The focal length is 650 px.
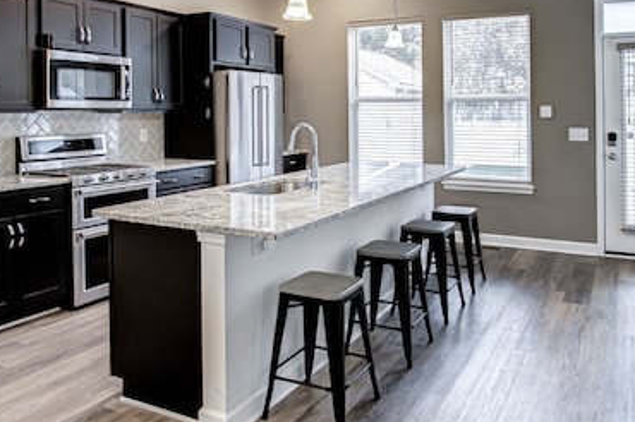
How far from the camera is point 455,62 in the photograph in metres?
6.73

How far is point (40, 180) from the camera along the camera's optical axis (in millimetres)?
4446

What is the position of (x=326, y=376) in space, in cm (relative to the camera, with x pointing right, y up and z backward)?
(5, -87, -342)

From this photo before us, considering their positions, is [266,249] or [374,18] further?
[374,18]

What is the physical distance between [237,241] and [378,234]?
1.68 m

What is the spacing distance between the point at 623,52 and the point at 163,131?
170 inches

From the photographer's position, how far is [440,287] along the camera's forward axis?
4253 mm

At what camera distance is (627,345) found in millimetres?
3726

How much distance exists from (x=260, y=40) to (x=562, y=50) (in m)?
2.97

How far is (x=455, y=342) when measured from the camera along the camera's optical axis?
3.86 meters

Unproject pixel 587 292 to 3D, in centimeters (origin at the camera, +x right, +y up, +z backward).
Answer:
(207, -62, -490)

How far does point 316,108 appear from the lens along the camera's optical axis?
24.8 ft

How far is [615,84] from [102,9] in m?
4.48

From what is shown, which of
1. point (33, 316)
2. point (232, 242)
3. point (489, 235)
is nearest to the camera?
point (232, 242)

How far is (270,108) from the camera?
21.6ft

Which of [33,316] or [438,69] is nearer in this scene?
[33,316]

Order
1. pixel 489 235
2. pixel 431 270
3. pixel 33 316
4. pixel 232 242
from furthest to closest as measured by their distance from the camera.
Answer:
pixel 489 235 → pixel 431 270 → pixel 33 316 → pixel 232 242

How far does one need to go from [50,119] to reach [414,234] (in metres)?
2.94

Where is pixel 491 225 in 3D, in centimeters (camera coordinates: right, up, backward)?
(180, -15, -667)

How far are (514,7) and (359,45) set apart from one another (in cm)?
172

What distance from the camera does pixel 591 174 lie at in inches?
241

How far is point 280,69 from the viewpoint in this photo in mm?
7416

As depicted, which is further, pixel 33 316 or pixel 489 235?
pixel 489 235
